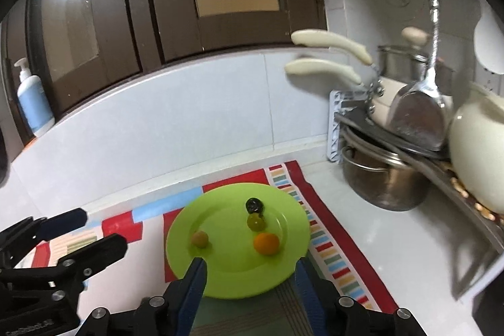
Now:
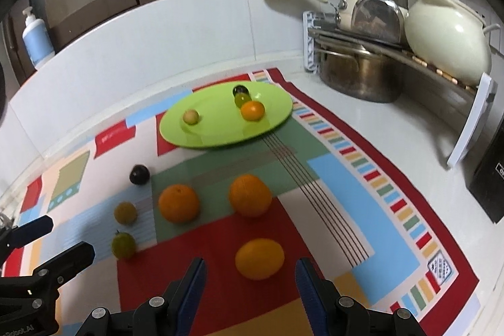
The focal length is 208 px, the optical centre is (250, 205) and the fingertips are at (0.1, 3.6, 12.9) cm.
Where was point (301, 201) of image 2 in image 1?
out of view
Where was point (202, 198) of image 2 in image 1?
out of view
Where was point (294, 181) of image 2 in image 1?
out of view
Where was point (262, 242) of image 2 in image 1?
out of view
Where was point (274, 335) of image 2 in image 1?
out of view
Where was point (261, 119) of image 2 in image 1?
[274, 255]
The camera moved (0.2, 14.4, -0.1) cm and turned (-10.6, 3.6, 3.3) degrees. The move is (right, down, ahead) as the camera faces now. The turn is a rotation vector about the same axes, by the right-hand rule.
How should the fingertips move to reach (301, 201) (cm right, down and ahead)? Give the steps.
Match in image 1: out of view, so can't triangulate
Depth by eye ~ 20.7 cm
Right of the camera = (x - centre x) * depth / focal length = (301 - 250) * 20.7 / 208 = 5.1 cm
Down from the camera = (y - centre y) * depth / focal length = (201 - 205) * 20.7 / 208 = -0.4 cm
Offset = (right, down, depth) - fingertips = (5.1, -0.4, 20.7) - (0.1, 3.6, 12.9) = (5.0, -4.0, 7.8) cm
Between the fingers? no
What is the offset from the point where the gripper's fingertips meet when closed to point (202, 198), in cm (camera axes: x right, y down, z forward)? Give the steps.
Match in image 1: out of view, so can't triangulate
Depth by eye ~ 22.5 cm
Right of the camera ~ -5.4 cm
Down from the camera ~ -0.8 cm
Offset = (right, down, depth) - fingertips = (-5.4, -0.8, 22.5) - (0.1, 3.6, 12.9) = (-5.5, -4.4, 9.6) cm
Between the fingers? no
